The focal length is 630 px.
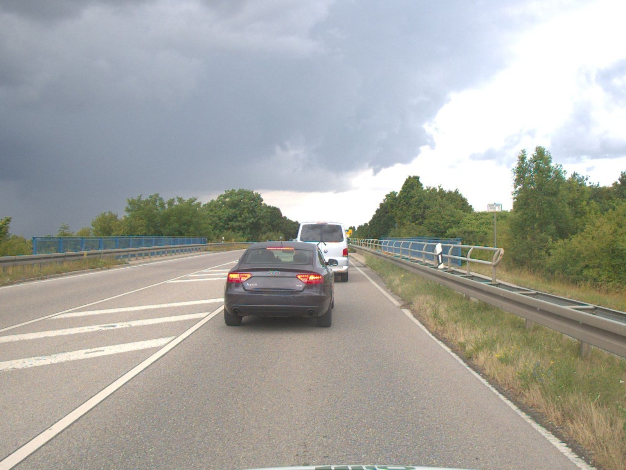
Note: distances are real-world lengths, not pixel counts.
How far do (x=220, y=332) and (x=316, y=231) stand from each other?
36.0ft

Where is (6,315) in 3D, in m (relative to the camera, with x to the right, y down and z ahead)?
(-5.64, 1.42, 11.83)

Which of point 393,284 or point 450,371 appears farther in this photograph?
point 393,284

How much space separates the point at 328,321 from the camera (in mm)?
10568

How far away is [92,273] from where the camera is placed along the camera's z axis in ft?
82.1

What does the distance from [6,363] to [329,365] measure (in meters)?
3.82

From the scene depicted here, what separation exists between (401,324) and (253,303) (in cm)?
288

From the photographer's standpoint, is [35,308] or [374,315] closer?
[374,315]

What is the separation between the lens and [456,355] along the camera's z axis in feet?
27.1

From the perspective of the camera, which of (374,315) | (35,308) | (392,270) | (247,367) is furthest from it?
(392,270)

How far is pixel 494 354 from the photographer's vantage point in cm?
752

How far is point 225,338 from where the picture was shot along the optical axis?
9497 millimetres

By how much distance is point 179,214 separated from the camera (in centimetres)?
5785

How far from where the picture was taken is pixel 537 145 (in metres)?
24.8

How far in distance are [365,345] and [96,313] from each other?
5.96m

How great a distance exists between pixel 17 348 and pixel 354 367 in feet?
15.0

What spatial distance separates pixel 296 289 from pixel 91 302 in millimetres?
6562

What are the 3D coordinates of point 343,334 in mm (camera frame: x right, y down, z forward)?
(486, 1494, 9940)

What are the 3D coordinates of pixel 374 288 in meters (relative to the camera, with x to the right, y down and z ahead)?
(1.82, 1.52, 18.82)

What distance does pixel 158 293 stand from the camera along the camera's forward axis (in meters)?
16.6

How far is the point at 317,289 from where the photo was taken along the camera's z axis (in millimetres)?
9947

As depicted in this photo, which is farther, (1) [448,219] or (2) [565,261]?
(1) [448,219]

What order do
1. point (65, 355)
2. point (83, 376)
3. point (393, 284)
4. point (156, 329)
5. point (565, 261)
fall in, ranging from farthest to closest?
1. point (565, 261)
2. point (393, 284)
3. point (156, 329)
4. point (65, 355)
5. point (83, 376)
